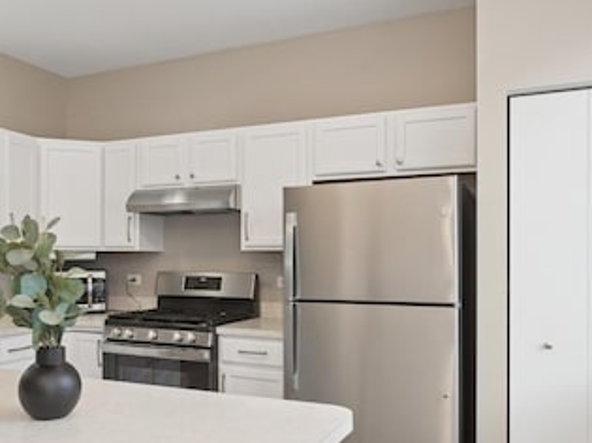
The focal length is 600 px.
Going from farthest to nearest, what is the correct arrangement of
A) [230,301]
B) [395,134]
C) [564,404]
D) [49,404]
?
[230,301] → [395,134] → [564,404] → [49,404]

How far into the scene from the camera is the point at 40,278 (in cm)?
135

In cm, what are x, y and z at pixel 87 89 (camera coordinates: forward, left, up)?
(469, 165, 104)

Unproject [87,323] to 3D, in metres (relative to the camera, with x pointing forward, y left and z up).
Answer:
(3.73, 1.34, -0.66)

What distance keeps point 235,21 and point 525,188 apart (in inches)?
78.5

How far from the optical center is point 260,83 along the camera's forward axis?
4110mm

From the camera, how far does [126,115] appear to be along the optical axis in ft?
14.8

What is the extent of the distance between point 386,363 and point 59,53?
308cm

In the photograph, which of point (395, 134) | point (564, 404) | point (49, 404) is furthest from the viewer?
point (395, 134)

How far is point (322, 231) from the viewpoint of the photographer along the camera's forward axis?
3.01 meters

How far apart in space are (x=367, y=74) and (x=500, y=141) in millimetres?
1285

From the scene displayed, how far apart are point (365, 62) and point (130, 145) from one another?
1.63 meters

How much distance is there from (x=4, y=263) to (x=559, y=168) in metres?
2.26

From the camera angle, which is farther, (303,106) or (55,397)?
(303,106)

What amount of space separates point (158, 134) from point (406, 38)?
6.01 feet

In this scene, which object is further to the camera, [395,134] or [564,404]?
[395,134]

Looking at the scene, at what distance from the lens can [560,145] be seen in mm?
2691

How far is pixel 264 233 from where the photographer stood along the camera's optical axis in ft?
12.0

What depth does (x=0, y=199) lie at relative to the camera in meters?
3.64

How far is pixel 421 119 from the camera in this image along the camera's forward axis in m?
3.30

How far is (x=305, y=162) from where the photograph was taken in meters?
3.56

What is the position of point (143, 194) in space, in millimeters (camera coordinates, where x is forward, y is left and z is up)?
(3942, 1016, 178)
